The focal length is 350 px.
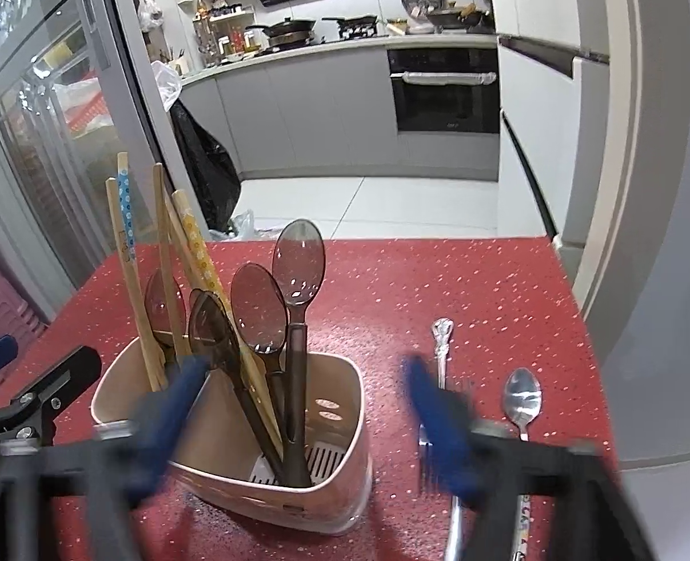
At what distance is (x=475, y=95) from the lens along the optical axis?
4.757ft

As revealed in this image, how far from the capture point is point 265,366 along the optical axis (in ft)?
0.62

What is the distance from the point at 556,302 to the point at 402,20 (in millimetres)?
2023

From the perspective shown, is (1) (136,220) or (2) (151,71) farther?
(1) (136,220)

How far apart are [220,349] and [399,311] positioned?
23.3 cm

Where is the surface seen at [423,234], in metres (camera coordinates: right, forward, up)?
(0.337, 1.463, 0.193)

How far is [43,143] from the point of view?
53.4 cm

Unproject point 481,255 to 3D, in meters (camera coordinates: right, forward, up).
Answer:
(0.176, 0.430, 0.030)

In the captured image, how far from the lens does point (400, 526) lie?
0.677 ft

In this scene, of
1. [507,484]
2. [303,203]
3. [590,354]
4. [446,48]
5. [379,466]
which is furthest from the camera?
[303,203]

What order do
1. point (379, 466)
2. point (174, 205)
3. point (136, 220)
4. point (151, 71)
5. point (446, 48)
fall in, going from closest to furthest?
1. point (174, 205)
2. point (379, 466)
3. point (151, 71)
4. point (136, 220)
5. point (446, 48)

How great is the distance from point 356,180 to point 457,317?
169.5 cm

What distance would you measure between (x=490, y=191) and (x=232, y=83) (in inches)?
61.32

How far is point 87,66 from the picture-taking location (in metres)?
0.41

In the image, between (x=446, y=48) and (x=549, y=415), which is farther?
(x=446, y=48)

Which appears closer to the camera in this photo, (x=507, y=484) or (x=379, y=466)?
(x=507, y=484)

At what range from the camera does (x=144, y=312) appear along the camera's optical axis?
194 millimetres

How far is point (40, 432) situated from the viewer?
3.08 inches

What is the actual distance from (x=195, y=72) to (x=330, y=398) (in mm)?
2341

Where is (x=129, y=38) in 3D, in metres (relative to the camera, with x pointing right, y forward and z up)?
(-0.317, 0.366, 0.374)

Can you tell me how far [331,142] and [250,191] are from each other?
23.14 inches

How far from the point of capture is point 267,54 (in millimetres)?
1730

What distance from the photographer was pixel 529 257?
409 mm
